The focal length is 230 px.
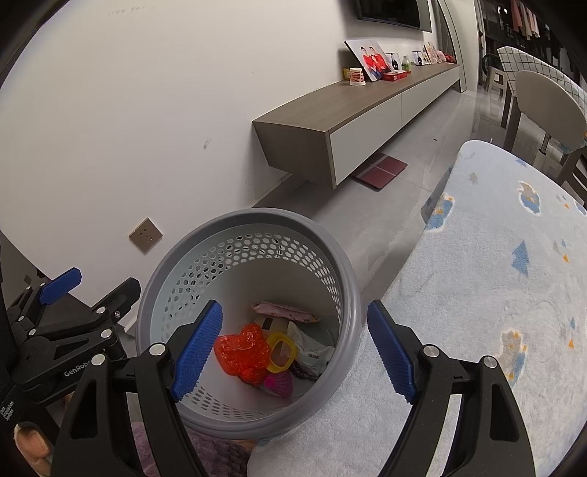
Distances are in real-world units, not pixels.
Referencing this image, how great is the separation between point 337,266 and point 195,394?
8.89 inches

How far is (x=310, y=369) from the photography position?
1.215ft

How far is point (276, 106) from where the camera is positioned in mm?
712

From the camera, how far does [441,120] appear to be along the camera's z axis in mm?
1209

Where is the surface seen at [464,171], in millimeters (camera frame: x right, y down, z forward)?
(275, -129, 273)

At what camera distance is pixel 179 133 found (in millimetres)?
533

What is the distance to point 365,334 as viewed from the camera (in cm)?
18.5

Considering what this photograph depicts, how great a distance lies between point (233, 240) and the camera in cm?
31.2

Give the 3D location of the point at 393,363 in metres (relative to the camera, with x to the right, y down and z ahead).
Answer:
(0.039, 0.045, 0.076)

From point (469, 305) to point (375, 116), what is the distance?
0.706 m

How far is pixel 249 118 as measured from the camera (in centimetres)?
66.9

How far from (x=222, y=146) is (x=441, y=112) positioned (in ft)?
5.808

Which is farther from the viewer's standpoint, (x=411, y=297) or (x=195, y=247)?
(x=195, y=247)

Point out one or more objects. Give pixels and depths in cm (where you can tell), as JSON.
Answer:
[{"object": "basket", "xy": [257, 215], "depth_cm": 27.9}, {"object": "floating wooden cabinet", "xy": [349, 106], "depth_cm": 60.7}, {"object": "fluffy blue-patterned cloth", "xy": [495, 294]}]

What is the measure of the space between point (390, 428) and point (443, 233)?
0.213 meters

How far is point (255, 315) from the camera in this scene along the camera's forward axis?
435 mm

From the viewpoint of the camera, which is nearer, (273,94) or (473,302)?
(473,302)

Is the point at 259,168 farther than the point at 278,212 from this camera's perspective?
Yes
